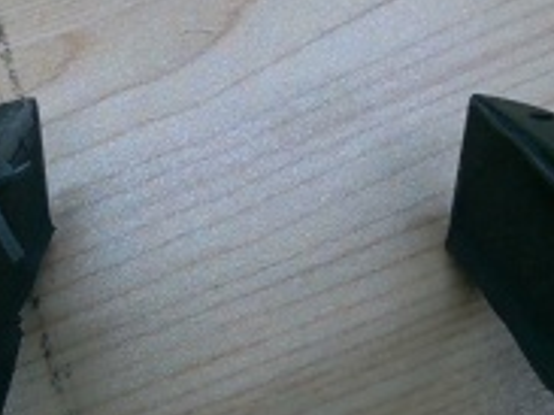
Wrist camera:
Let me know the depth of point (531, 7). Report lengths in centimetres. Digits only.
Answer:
13.4
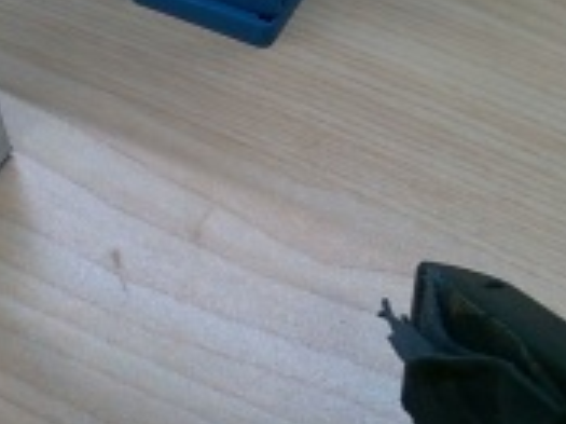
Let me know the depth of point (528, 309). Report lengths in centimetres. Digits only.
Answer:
8.6
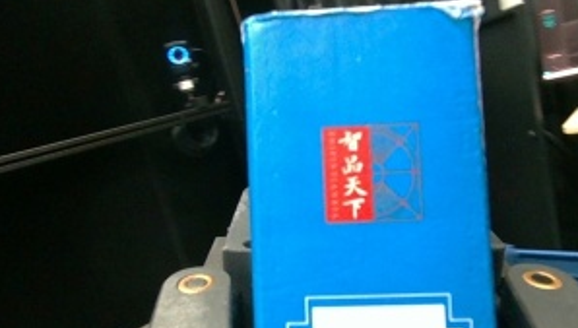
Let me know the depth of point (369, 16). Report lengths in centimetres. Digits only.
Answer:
6.6
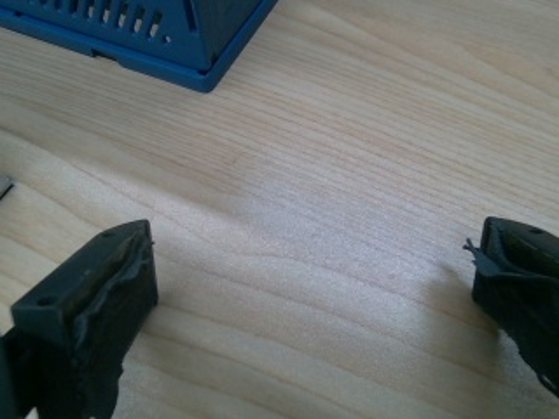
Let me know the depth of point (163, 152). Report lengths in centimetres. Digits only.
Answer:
12.3
